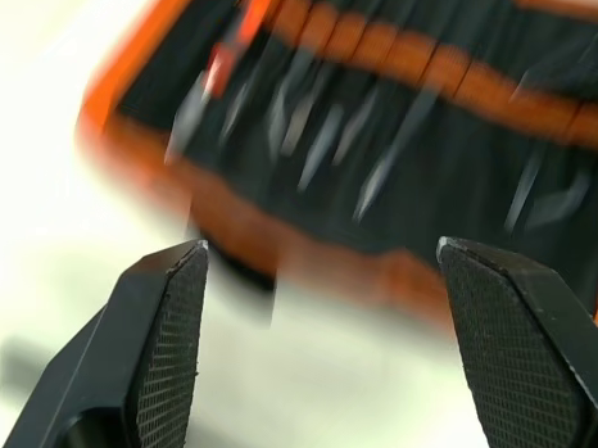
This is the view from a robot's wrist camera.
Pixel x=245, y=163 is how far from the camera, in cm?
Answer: 20.2 centimetres
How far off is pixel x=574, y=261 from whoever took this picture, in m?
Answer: 0.188 metres
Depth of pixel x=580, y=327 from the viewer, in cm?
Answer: 6.6 centimetres
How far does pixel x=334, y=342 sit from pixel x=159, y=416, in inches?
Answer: 4.8 inches
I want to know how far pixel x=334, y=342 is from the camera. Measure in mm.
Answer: 182 millimetres
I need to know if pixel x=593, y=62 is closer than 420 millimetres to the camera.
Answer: yes
